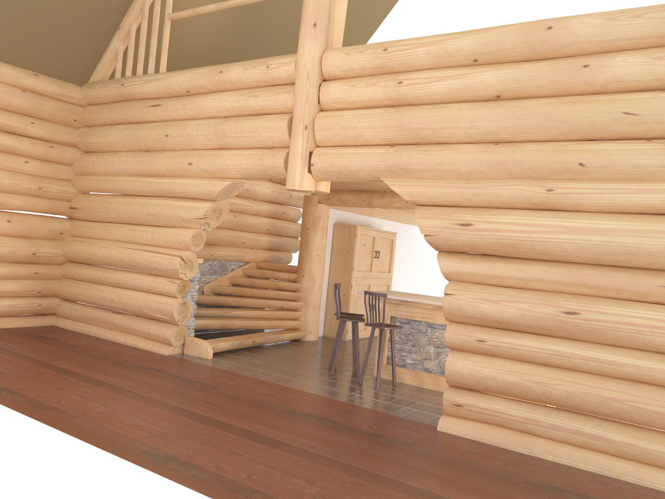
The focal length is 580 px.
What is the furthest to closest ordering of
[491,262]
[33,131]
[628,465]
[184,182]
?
1. [33,131]
2. [184,182]
3. [491,262]
4. [628,465]

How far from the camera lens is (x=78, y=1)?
9.44 metres

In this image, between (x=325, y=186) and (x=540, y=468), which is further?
(x=325, y=186)

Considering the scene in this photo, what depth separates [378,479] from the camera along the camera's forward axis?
4735mm

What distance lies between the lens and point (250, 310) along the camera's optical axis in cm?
1094

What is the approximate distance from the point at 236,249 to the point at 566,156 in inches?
289

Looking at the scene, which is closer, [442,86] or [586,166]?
[586,166]

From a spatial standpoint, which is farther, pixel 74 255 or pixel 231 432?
pixel 74 255

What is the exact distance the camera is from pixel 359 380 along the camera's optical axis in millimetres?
8136

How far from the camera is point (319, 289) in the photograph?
1166cm

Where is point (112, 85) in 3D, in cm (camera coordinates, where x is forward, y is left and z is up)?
(1006, 385, 286)

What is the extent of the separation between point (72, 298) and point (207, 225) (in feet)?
10.8

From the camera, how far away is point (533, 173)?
600cm

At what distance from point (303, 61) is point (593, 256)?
171 inches

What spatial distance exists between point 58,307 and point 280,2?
743 cm

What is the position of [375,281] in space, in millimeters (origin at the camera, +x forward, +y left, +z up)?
(12773, -943, -713)

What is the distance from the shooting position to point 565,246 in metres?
5.71

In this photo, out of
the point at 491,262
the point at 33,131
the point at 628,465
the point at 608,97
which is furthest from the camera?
the point at 33,131

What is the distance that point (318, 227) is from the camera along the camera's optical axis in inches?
456

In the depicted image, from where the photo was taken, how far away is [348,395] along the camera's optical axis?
743 cm

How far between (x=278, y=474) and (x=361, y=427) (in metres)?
1.65

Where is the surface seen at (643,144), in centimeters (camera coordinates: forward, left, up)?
(545, -295, 99)

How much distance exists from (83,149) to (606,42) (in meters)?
8.74
